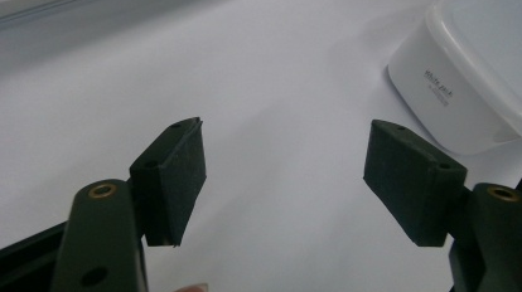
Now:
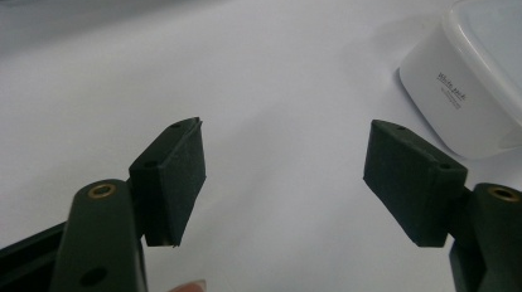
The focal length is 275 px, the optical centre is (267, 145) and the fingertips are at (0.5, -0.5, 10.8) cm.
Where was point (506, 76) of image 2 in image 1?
[490, 72]
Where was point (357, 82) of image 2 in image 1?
[346, 82]
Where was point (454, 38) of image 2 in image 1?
[438, 35]
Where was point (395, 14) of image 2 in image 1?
[380, 11]
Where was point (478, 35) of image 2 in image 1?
[462, 32]
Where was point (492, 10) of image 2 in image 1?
[477, 4]
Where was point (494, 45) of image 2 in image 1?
[479, 41]
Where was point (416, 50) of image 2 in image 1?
[403, 48]
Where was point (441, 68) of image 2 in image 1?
[428, 66]
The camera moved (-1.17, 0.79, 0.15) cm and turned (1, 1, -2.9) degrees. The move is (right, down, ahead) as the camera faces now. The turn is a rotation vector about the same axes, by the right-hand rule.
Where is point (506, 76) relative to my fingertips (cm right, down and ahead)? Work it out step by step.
Same point in image 1: (490, 72)
Lens distortion: small
Corrected for the turn = (490, 72) rotated by (-1, -1, 2.9) degrees = (484, 89)
Disparity in x = 484 − 506 = -22 px
Pixels from centre = 484 − 267 = 217 px
Depth = (focal length × move right − pixels from centre × move ahead) / disparity = (275 × (-1.17) − 217 × 0.15) / (-22) = (-321.75 − 32.55) / (-22) = -354.3 / (-22) = 16.1 cm
Right of the camera ≈ 14.2 cm
Down from the camera ≈ -4.1 cm
Offset = (right, down, depth) − fingertips = (14.2, -4.1, 16.1) − (0.5, -0.5, 10.8) = (13.7, -3.6, 5.3) cm
Between the fingers? no
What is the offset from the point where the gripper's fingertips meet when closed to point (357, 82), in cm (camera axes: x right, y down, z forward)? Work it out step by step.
Same point in image 1: (346, 82)
Lens distortion: small
Corrected for the turn = (346, 82) rotated by (-1, -1, 2.9) degrees = (343, 91)
Disparity in x = 343 − 357 = -14 px
Pixels from centre = 343 − 267 = 76 px
Depth = (focal length × move right − pixels from centre × move ahead) / disparity = (275 × (-1.17) − 76 × 0.15) / (-14) = (-321.75 − 11.4) / (-14) = -333.15 / (-14) = 23.8 cm
Right of the camera = (x − centre x) × depth / focal length = (357 − 267) × 23.8 / 275 = 7.8 cm
Down from the camera = (y − centre y) × depth / focal length = (82 − 145) × 23.8 / 275 = -5.5 cm
Offset = (right, down, depth) − fingertips = (7.8, -5.5, 23.8) − (0.5, -0.5, 10.8) = (7.3, -5.0, 13.0) cm
Between the fingers? no
